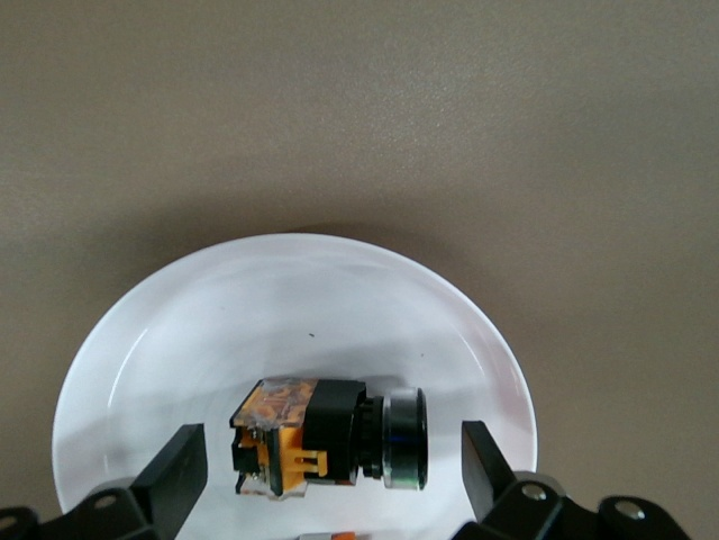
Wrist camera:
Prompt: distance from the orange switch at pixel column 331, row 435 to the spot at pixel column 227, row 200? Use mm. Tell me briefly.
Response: ~93 millimetres

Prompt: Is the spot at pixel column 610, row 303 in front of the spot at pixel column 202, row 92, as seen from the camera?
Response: No.

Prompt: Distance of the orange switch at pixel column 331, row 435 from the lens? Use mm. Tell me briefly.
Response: 146 millimetres, roughly.

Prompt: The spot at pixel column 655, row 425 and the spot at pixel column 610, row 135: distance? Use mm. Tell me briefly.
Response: Close to 130 millimetres.

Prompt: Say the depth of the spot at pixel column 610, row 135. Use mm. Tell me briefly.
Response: Roughly 166 millimetres from the viewpoint.

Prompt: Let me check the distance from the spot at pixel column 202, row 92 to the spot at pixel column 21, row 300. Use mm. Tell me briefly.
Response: Looks like 107 millimetres.

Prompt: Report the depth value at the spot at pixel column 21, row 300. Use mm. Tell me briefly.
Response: The spot at pixel column 21, row 300 sits about 168 millimetres away.

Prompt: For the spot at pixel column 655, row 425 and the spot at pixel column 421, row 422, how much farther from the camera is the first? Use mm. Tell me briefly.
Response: I'd say 41 millimetres.

